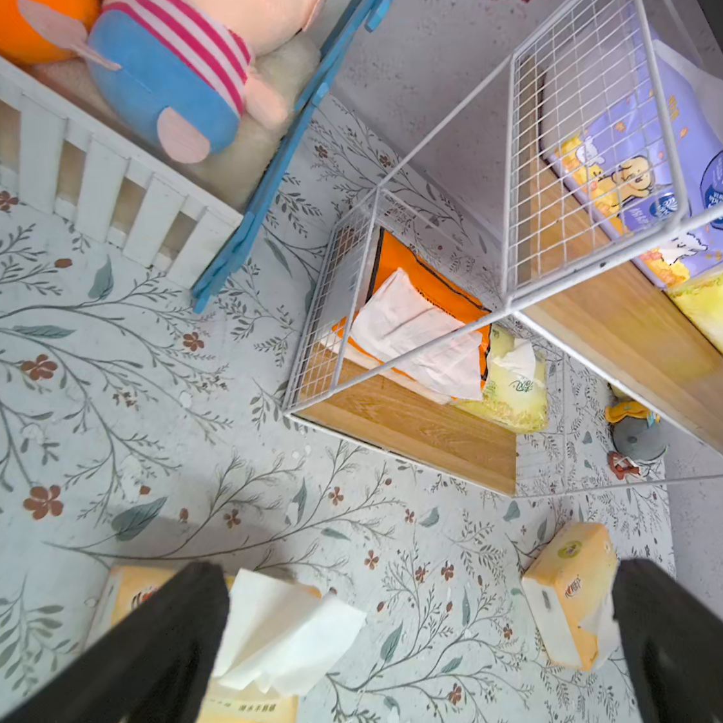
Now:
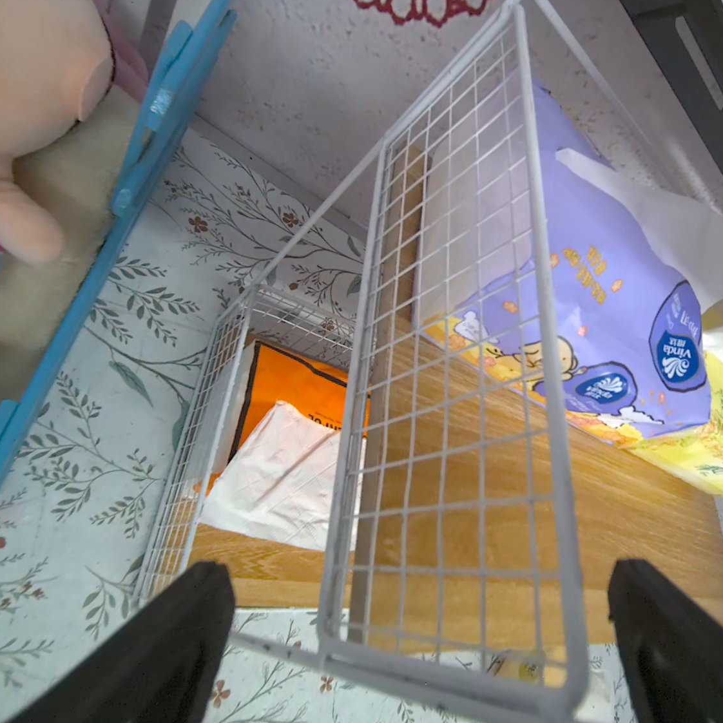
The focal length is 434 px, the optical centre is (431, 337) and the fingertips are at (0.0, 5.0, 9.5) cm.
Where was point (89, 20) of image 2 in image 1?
out of view
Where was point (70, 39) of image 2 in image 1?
out of view
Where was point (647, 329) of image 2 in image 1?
[700, 176]
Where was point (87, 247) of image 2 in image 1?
[275, 135]
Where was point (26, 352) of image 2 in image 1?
[234, 203]
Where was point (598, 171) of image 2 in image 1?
[674, 56]
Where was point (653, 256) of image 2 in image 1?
[706, 124]
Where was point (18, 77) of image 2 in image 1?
out of view
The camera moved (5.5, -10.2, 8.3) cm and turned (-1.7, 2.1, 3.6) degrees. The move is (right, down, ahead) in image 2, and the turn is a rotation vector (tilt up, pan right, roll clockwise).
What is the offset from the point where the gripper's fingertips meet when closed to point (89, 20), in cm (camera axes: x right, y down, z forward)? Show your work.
In image 1: out of view, so can't triangulate
Estimated depth ≈ 19.4 cm
Right of the camera ≈ -15.3 cm
Down from the camera ≈ -13.4 cm
Offset = (right, down, depth) - fingertips = (-15.3, -13.4, 19.4) - (0.0, 5.0, 9.5) = (-15.3, -18.4, 9.9) cm
Would closing now pinch that exact spot? no
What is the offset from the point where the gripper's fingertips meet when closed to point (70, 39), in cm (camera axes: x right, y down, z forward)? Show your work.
In image 1: out of view, so can't triangulate
Estimated depth ≈ 18.7 cm
Right of the camera ≈ -15.6 cm
Down from the camera ≈ -12.1 cm
Offset = (right, down, depth) - fingertips = (-15.6, -12.1, 18.7) - (0.0, 5.0, 9.5) = (-15.6, -17.1, 9.2) cm
Would closing now pinch that exact spot? no
